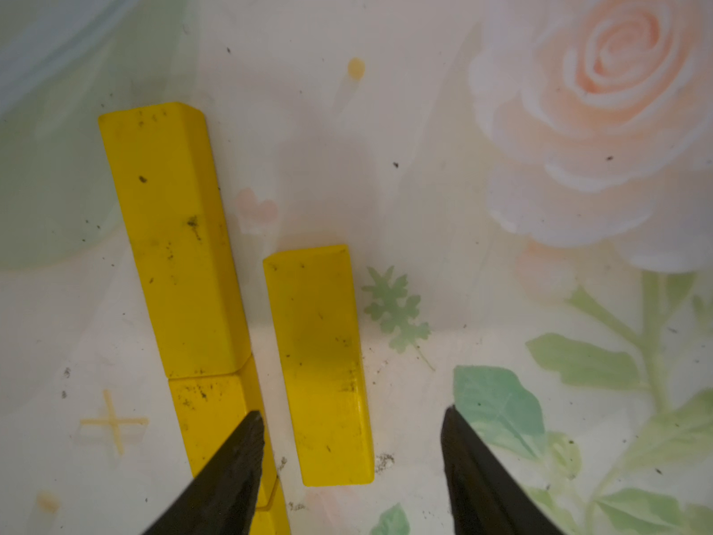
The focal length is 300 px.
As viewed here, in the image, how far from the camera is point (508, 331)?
0.12 meters

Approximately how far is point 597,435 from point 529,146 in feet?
0.39

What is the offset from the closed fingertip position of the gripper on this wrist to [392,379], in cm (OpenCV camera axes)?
(1.6, -0.3, 3.2)

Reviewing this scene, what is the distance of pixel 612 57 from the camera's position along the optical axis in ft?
0.32

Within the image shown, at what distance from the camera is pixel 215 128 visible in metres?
0.11

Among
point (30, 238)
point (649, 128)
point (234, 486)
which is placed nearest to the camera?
point (234, 486)

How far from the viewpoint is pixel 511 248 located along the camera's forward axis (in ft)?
0.38

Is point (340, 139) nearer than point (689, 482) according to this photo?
Yes

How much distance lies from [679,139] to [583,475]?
0.13 m

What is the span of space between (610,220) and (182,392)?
0.570 ft

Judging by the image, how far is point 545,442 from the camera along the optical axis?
0.13 metres

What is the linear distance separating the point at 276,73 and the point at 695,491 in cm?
23.7

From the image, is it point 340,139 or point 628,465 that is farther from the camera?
point 628,465

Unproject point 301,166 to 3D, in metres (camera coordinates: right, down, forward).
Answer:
(-0.021, -0.035, 0.112)

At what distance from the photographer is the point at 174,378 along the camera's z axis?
0.389 feet

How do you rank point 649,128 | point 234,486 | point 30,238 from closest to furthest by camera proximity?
point 234,486 < point 649,128 < point 30,238

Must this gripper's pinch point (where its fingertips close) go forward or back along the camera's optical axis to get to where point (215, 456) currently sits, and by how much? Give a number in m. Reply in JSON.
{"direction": "back", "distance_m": 0.021}

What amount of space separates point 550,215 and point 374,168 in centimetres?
6.7

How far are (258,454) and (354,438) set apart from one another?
41 mm

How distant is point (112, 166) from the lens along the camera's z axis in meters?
0.10

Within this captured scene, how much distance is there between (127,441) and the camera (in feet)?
0.47

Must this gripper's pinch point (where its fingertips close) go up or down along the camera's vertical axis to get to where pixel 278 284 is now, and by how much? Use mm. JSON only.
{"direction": "up", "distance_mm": 42}

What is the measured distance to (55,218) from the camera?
12.2cm

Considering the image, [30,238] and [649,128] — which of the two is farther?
[30,238]

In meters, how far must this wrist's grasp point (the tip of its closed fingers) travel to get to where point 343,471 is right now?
0.04

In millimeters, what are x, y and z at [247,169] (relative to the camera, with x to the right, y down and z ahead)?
(-42, -35, 113)

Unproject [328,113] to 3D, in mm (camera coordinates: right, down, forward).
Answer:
(-10, -52, 107)
